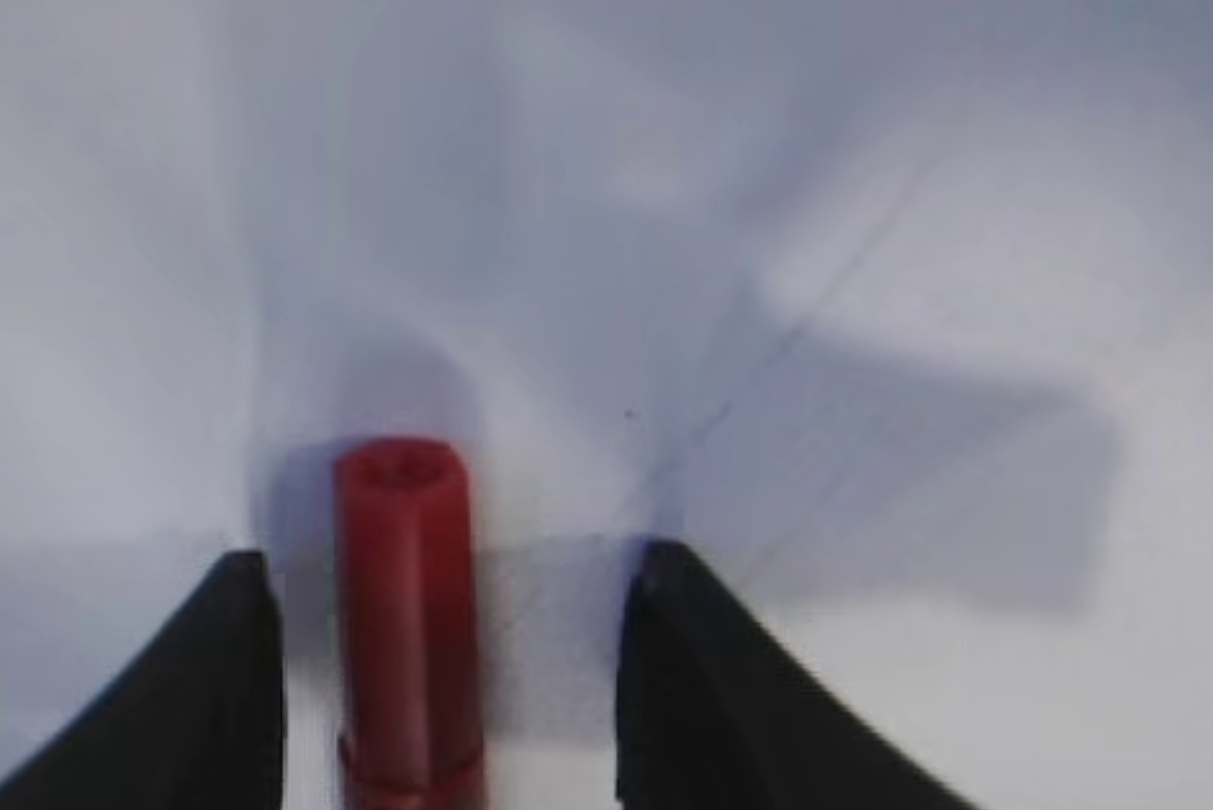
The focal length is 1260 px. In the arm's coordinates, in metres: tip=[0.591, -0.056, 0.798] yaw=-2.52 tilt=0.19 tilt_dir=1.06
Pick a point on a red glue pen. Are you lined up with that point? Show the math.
Red glue pen: pixel (412, 741)
Going straight down, the gripper lands at: (443, 583)
Offset right in the picture ≈ 0.000 m
Offset up in the picture ≈ -0.007 m
Picture right, in the arm's axes = (cos(yaw), sin(yaw)) = (cos(-2.52), sin(-2.52)) = (-0.813, -0.582)
Picture up, in the arm's axes = (-sin(yaw), cos(yaw)) = (0.582, -0.813)
Move = offset right · picture right + offset up · picture up = 0.000 · (-0.813, -0.582) + (-0.007) · (0.582, -0.813) = (-0.004, 0.006) m
Target = tip + move = (0.591, -0.056) + (-0.004, 0.006) = (0.587, -0.050) m
Distance to move = √((-0.004)² + 0.006²) = 0.007 m
Lined up (within 0.02 m)? 0.007 < 0.02, so yes
